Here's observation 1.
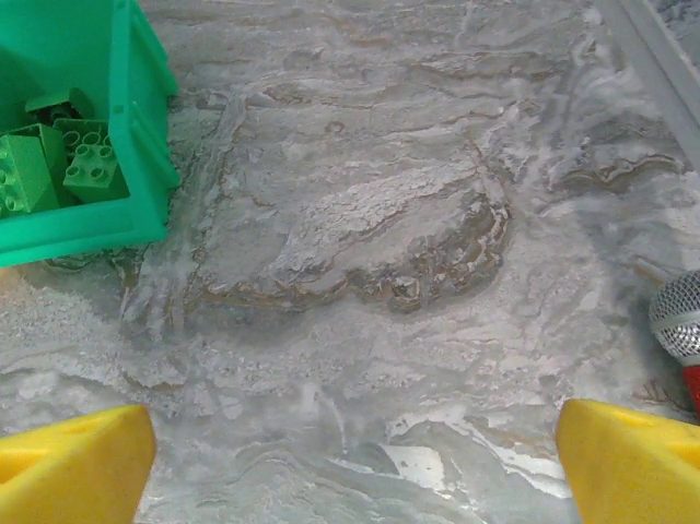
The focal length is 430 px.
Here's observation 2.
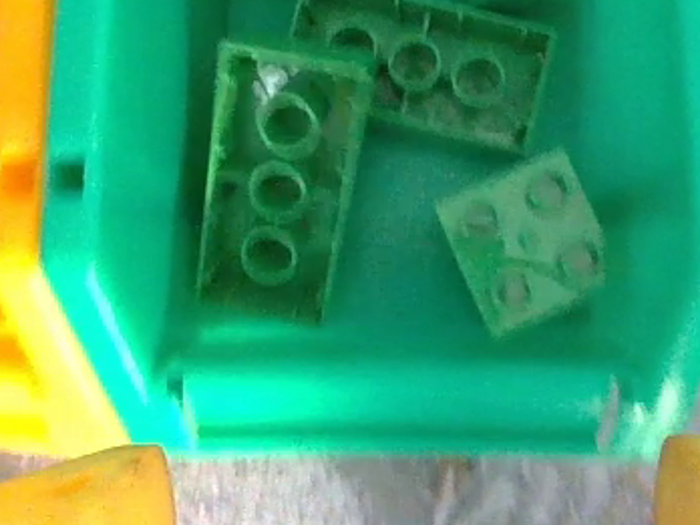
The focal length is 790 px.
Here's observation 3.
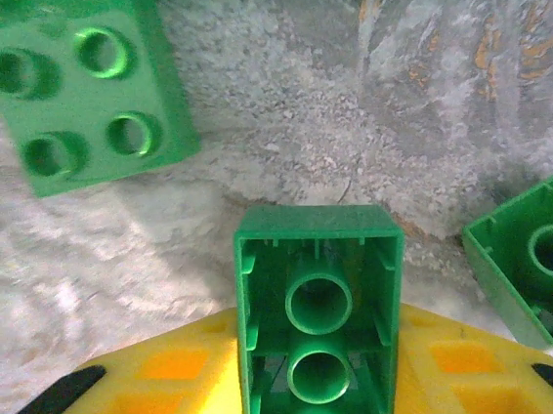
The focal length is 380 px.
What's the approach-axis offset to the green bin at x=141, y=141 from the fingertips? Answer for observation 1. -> approximately 17.6 cm
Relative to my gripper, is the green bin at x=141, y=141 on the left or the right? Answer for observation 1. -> left
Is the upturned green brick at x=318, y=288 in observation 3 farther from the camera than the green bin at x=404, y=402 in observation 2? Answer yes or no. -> no
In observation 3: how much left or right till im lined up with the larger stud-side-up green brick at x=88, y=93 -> left: 4.5 cm
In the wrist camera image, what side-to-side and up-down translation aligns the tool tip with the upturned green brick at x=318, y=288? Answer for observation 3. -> left: 0.0 cm, up: 0.9 cm
